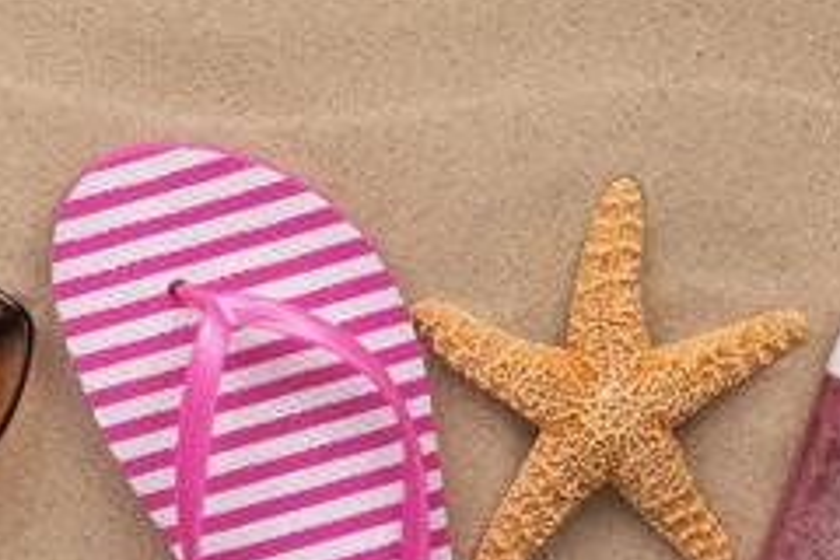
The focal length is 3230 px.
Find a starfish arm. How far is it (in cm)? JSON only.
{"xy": [610, 281], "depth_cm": 94.9}
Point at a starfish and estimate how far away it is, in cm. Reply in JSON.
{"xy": [603, 400], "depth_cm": 94.4}
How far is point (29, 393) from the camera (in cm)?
96.0
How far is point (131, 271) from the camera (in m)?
0.952
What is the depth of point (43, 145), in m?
0.957
